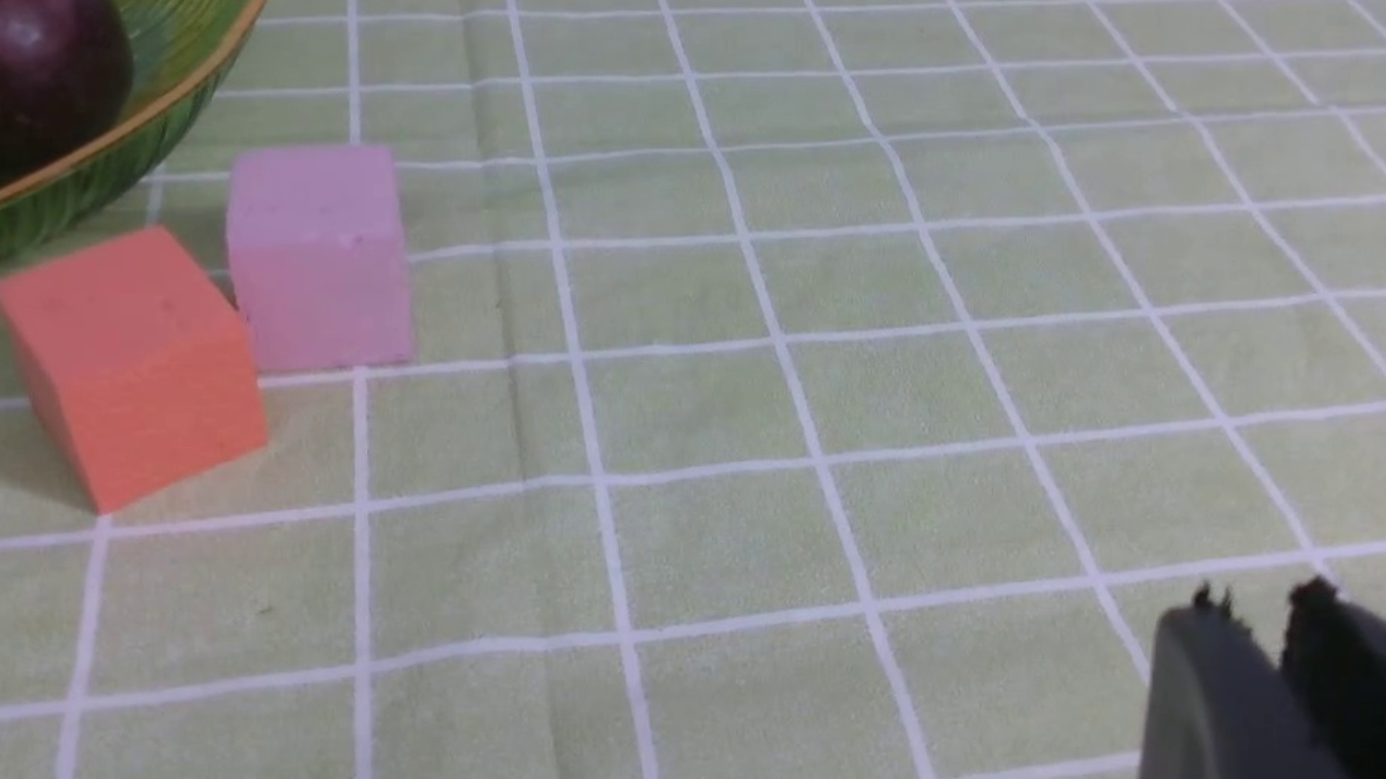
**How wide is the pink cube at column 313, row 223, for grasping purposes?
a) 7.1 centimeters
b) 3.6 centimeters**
b) 3.6 centimeters

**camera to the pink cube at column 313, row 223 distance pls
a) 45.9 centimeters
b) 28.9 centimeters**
b) 28.9 centimeters

